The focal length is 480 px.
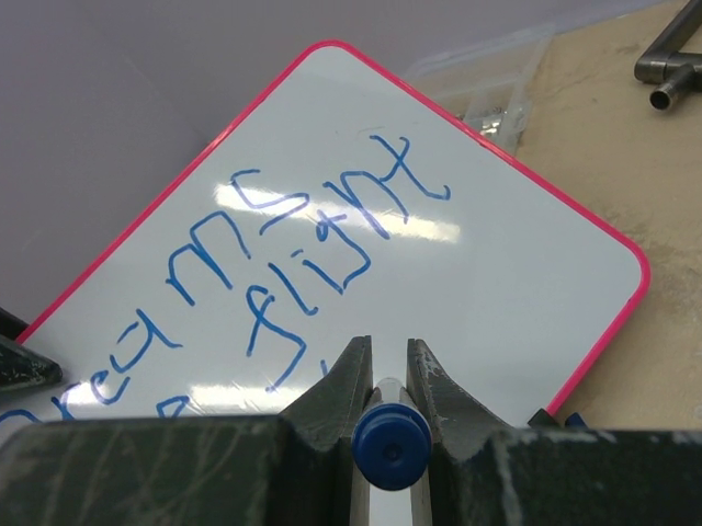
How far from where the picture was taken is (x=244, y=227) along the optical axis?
1.100 feet

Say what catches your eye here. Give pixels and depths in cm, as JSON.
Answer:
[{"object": "marker", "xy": [391, 444], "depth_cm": 7.5}, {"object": "whiteboard", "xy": [516, 263], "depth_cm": 29.4}]

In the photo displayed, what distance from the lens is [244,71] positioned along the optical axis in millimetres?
798

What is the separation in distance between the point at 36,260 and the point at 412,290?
2.142 feet

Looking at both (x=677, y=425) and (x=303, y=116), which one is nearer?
(x=677, y=425)

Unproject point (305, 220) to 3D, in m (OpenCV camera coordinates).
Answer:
(-0.030, -0.028, 0.329)

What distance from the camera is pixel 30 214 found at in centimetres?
73.0

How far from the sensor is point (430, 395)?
94 mm

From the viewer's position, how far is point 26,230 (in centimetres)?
72.5

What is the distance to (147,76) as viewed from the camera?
881mm

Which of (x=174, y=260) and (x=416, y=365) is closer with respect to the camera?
(x=416, y=365)

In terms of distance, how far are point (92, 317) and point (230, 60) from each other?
0.581m

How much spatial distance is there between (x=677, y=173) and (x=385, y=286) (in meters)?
0.250

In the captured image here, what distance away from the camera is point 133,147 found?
859 millimetres

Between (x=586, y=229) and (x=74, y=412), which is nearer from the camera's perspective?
(x=586, y=229)

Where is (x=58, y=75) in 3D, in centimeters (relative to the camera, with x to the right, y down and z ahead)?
(-44.7, -28.9, 77.8)

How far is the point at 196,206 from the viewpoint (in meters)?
0.346

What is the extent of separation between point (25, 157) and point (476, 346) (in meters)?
0.733
